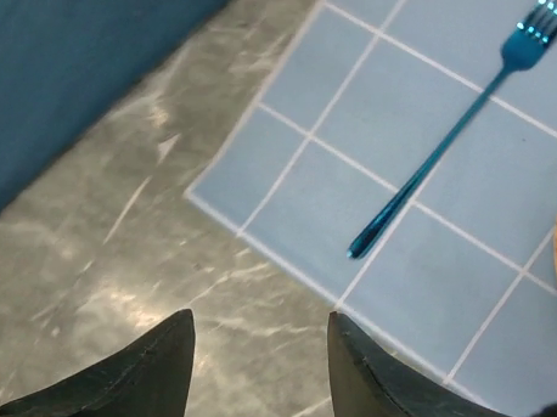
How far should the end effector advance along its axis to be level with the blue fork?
around 22.1 centimetres
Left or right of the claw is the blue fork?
right
